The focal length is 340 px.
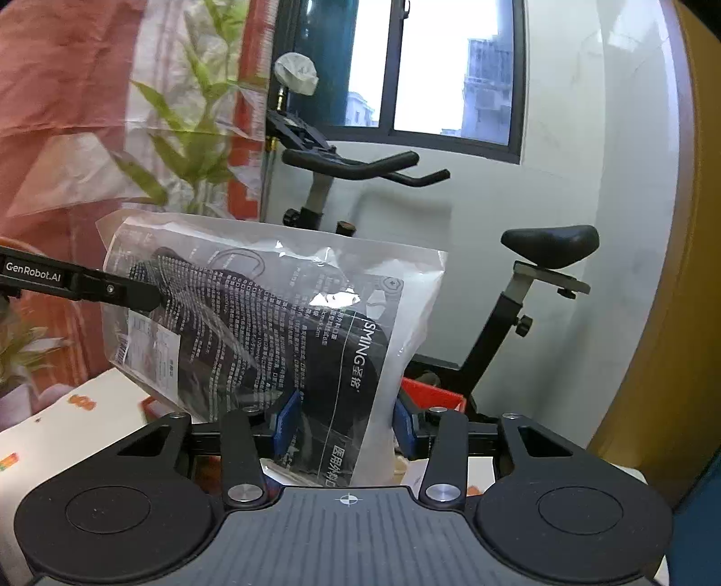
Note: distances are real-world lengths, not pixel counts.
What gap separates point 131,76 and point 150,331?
0.522 meters

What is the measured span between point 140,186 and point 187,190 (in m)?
0.117

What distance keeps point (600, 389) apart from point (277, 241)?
714 mm

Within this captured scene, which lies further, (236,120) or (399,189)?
(399,189)

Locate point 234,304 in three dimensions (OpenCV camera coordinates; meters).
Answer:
(-0.056, -0.005, 0.162)

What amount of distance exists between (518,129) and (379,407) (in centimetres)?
117.5

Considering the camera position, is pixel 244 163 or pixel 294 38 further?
pixel 294 38

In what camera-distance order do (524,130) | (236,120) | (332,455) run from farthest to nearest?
(524,130) > (236,120) > (332,455)

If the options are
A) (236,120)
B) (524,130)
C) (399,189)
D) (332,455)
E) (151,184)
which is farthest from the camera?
(399,189)

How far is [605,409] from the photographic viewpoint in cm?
48.2

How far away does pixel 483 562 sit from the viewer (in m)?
0.041

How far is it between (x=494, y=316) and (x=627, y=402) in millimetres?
407

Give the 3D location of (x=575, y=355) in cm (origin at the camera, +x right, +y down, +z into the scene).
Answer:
(64.3, 11.7, 78.4)

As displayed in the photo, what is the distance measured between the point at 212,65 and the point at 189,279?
64.3 centimetres

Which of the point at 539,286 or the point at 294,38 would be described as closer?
the point at 539,286

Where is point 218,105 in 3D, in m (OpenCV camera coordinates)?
(-0.275, -0.449, 0.585)

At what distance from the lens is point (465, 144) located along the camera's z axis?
1.012m

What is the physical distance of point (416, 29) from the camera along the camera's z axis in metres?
0.941

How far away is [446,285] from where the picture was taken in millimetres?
1075

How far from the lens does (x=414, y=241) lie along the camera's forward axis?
108.5 centimetres

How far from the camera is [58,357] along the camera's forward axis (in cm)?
41.3

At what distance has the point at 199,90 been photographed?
524mm

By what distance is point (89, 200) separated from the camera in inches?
16.08
